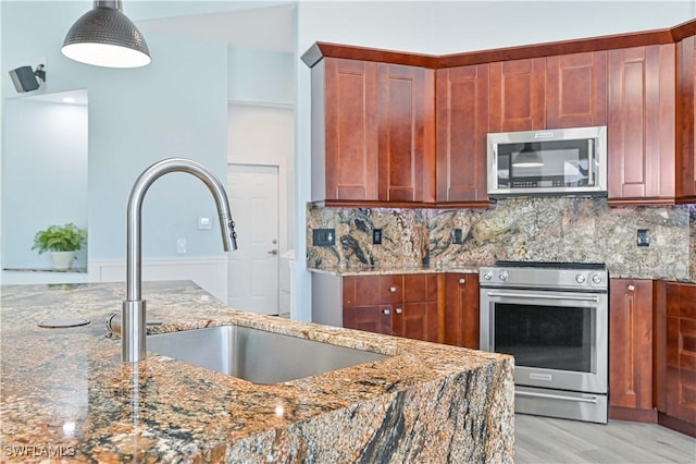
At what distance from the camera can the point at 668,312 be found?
3.27 m

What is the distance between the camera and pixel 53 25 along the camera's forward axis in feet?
16.0

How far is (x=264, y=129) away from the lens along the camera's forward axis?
668 centimetres

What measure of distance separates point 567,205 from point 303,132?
206 cm

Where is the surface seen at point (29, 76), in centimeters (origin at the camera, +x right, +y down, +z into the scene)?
(-279, -136, 485)

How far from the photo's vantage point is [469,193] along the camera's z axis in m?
4.09

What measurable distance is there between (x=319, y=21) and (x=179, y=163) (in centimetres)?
361

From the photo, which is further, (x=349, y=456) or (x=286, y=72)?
(x=286, y=72)

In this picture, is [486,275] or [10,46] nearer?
[486,275]

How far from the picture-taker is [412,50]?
14.9ft

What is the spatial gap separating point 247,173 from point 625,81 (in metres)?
4.40

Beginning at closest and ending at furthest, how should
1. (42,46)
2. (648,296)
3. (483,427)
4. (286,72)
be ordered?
(483,427) < (648,296) < (42,46) < (286,72)

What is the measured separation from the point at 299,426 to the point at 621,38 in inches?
149

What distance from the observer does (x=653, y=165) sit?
357 centimetres

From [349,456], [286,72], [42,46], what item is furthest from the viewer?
[286,72]

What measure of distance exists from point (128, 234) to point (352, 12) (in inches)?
151

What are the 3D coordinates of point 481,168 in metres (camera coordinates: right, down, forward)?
(0.98, -0.47, 4.05)

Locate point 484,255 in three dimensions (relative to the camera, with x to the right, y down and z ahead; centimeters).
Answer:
(107, 18, 432)

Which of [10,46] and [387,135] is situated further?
[10,46]

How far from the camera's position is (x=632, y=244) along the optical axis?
12.7ft

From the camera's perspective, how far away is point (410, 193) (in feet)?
13.6

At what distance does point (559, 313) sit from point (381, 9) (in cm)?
273

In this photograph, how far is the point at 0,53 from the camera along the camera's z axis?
503 cm
